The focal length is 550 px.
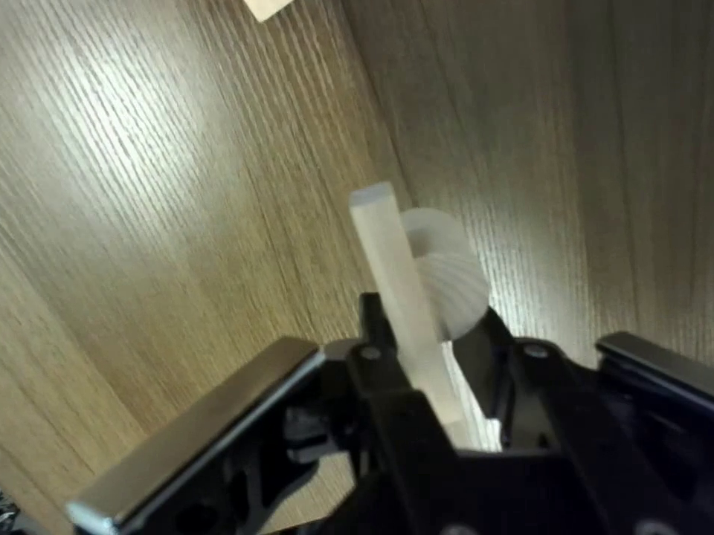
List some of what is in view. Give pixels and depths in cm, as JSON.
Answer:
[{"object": "pale wooden block", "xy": [389, 249], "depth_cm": 13.4}]

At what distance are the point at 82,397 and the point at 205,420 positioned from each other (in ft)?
0.786

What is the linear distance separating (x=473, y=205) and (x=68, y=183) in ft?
0.617

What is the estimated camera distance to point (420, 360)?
143 millimetres

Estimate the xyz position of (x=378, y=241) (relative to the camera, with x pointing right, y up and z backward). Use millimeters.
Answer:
(5, 6, -134)

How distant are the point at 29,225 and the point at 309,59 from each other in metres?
0.148

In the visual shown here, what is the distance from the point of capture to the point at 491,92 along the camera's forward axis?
0.241 m

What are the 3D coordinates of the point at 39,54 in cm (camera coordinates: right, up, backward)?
(-12.5, 8.4, -21.0)

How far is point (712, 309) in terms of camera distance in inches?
12.85

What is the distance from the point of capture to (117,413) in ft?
1.022

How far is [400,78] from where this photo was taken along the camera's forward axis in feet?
0.766

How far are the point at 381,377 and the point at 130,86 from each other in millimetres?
174

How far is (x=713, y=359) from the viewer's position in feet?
1.146

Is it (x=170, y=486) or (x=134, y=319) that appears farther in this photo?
(x=134, y=319)

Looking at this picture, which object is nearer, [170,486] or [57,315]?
[170,486]

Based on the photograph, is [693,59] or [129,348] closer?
[693,59]

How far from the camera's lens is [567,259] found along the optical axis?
0.966 ft

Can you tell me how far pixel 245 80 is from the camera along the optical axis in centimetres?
22.5
